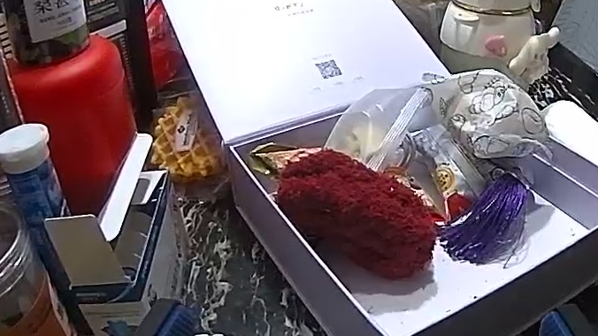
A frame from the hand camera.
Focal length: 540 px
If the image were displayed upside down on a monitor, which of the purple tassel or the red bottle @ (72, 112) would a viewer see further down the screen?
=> The red bottle.
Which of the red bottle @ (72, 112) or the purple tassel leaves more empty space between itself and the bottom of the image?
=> The red bottle.
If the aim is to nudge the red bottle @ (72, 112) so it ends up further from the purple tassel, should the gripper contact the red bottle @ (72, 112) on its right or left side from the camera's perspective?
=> Right.
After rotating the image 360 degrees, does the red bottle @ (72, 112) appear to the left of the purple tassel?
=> Yes.
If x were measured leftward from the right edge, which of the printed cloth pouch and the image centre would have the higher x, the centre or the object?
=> The centre.
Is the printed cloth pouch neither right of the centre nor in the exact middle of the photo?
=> No.
